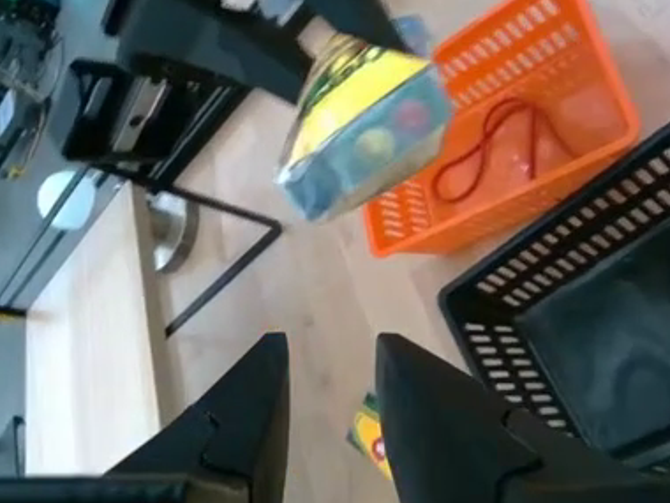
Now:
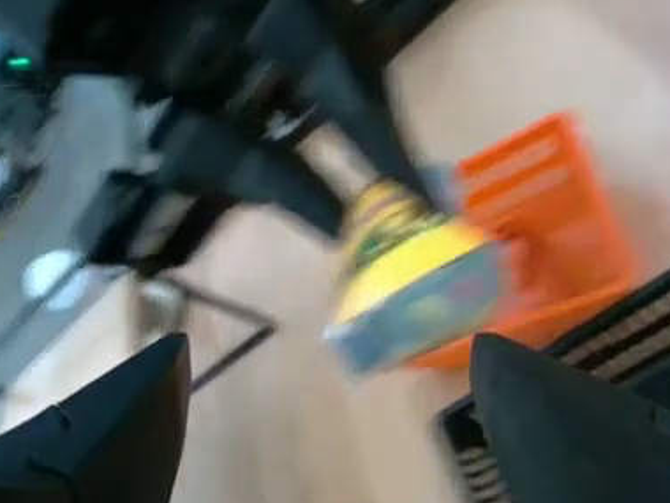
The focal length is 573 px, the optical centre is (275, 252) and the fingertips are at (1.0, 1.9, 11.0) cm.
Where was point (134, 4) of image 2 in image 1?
out of view
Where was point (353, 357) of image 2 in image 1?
[305, 200]
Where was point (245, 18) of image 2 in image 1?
out of view
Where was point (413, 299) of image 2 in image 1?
[357, 135]
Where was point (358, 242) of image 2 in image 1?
[307, 92]
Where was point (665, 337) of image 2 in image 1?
[665, 198]
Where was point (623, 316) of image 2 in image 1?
[620, 180]
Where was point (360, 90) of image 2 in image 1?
out of view
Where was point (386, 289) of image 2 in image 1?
[330, 128]
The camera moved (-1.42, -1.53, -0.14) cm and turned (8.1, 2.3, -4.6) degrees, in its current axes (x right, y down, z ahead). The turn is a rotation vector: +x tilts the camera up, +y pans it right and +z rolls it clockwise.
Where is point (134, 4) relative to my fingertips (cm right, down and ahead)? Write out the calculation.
Match in image 1: out of view, so can't triangulate
Depth by eye ~ 16.3 cm
Right of the camera = (x - centre x) * depth / focal length = (134 - 275) * 16.3 / 573 = -4.0 cm
Down from the camera = (y - centre y) * depth / focal length = (4 - 252) * 16.3 / 573 = -7.1 cm
Offset = (right, down, depth) - fingertips = (-4.0, -7.1, 16.3) - (1.0, 1.9, 11.0) = (-5.0, -9.0, 5.3) cm
Would closing now pinch that exact spot? no
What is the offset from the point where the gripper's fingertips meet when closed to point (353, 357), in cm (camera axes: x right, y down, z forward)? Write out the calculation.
Match in image 1: (305, 200)
Lens distortion: small
Without the rotation = (305, 200) rotated by (-8.1, -2.3, 4.6) degrees = (283, 283)
Parallax in y = 283 - 357 = -74 px
Pixels from centre = 283 - 252 = 31 px
Depth = (focal length * move down - pixels from centre * move ahead) / parallax = (573 * (-1.53) - 31 * (-0.14)) / (-74) = (-876.69 - (-4.34)) / (-74) = -872.35 / (-74) = 11.8 cm
Right of the camera = (x - centre x) * depth / focal length = (353 - 275) * 11.8 / 573 = 1.6 cm
Down from the camera = (y - centre y) * depth / focal length = (357 - 252) * 11.8 / 573 = 2.2 cm
Offset = (right, down, depth) - fingertips = (1.6, 2.2, 11.8) - (1.0, 1.9, 11.0) = (0.6, 0.3, 0.8) cm
Would closing now pinch that exact spot? maybe
